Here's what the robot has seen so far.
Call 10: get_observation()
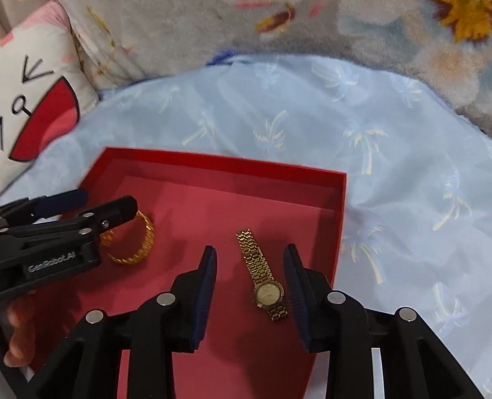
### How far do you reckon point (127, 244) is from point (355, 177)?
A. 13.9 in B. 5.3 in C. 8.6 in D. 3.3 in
C. 8.6 in

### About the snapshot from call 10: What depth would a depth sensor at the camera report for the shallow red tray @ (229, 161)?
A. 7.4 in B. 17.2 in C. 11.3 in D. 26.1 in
A. 7.4 in

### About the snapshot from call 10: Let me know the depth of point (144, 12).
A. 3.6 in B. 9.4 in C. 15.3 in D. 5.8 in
B. 9.4 in

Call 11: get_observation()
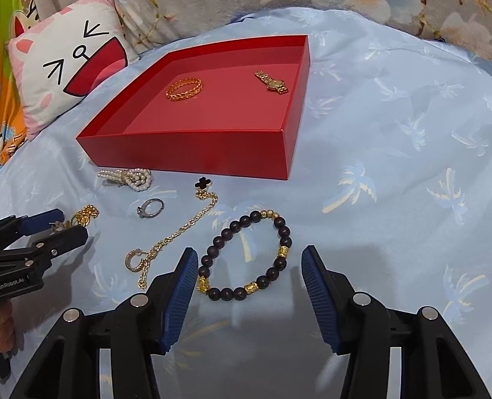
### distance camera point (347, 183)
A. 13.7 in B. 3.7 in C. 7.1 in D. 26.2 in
C. 7.1 in

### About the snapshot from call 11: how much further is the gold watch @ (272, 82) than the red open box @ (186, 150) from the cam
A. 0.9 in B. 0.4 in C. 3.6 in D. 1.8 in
C. 3.6 in

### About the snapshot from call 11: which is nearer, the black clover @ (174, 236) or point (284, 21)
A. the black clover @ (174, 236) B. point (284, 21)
A. the black clover @ (174, 236)

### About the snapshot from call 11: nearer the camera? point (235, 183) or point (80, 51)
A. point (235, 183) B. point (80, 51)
A. point (235, 183)

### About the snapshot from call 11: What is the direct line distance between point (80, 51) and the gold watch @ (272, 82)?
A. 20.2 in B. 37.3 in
A. 20.2 in

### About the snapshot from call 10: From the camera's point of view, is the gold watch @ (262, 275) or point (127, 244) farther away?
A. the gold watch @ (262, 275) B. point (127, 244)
B. point (127, 244)

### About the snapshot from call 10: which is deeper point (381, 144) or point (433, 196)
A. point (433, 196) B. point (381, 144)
B. point (381, 144)

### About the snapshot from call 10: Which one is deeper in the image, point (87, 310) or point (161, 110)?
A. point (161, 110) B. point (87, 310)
A. point (161, 110)

